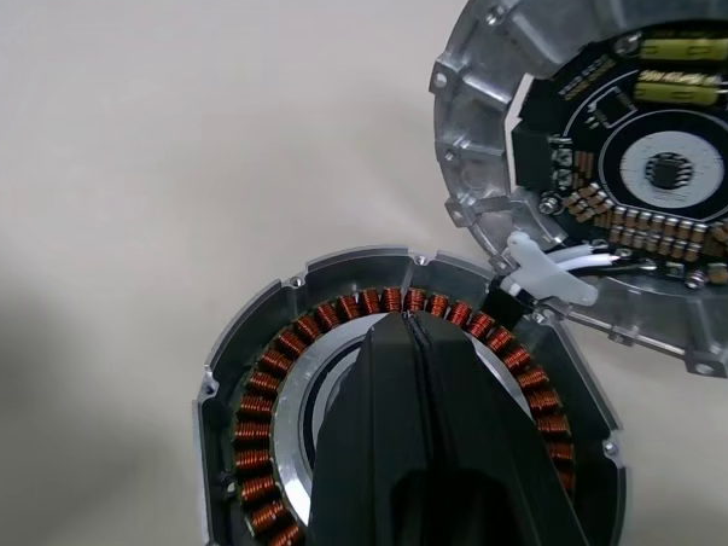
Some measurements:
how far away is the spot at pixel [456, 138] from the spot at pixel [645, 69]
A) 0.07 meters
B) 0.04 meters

B

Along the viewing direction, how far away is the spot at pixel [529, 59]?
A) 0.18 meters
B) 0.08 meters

B

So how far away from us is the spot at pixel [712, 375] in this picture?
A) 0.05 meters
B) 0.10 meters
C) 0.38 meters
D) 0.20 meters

B

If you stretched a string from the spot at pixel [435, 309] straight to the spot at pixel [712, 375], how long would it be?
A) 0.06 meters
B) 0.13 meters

A

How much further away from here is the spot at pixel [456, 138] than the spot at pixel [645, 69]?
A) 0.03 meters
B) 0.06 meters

A

